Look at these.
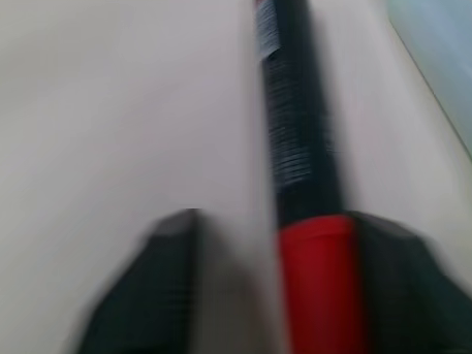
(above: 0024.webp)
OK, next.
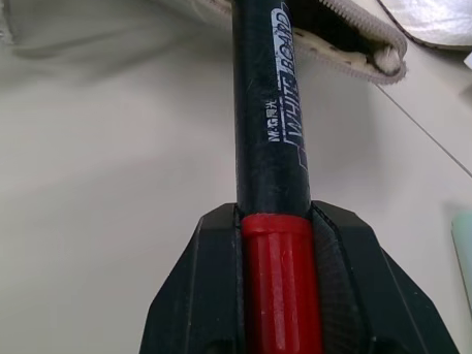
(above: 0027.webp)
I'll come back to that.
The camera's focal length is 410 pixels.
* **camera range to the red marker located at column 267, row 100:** 10.4 cm
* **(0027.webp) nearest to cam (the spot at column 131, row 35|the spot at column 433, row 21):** the spot at column 131, row 35
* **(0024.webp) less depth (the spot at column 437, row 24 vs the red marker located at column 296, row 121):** the red marker located at column 296, row 121
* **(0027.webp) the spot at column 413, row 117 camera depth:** 27.3 cm
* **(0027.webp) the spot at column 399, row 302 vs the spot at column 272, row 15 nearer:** the spot at column 399, row 302
